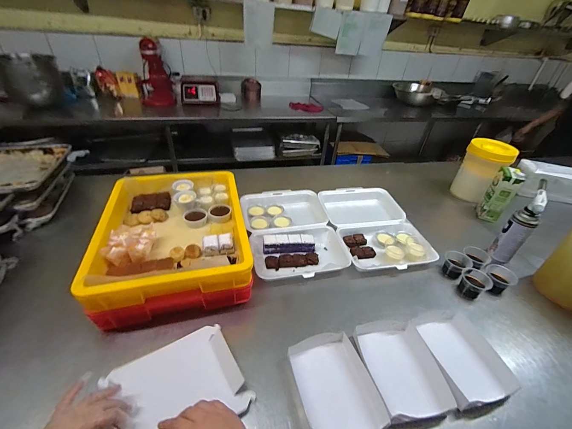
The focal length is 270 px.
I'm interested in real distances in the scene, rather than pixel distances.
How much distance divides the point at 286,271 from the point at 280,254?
0.197 feet

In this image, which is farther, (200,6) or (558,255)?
(200,6)

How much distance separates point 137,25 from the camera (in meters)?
2.066

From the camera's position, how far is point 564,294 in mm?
725

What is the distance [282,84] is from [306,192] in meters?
1.794

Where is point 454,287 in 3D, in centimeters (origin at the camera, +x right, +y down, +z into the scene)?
(48.9, 21.2, 77.2)

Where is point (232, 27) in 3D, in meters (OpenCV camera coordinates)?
(-0.448, -1.559, 2.215)

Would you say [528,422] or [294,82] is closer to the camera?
[528,422]

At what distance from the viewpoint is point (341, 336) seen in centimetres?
58.9

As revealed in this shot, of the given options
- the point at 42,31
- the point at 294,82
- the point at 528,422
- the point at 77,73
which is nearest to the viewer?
the point at 528,422

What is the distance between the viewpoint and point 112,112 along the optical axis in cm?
213.6

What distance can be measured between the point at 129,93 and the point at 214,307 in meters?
2.182

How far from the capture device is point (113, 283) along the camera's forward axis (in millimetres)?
540

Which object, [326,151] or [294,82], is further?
[294,82]

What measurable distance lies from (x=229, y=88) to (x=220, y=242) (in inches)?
82.24

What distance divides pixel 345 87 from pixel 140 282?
2.670 m

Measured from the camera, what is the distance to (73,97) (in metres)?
1.947

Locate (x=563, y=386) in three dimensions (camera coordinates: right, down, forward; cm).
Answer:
(58.7, 36.3, 56.2)

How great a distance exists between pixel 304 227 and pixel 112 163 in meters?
1.648

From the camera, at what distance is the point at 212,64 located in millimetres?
2285

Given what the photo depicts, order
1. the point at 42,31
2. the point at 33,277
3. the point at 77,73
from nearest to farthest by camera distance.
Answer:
the point at 33,277, the point at 42,31, the point at 77,73

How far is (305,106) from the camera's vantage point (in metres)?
2.258

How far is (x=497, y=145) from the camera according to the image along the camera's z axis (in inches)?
41.67
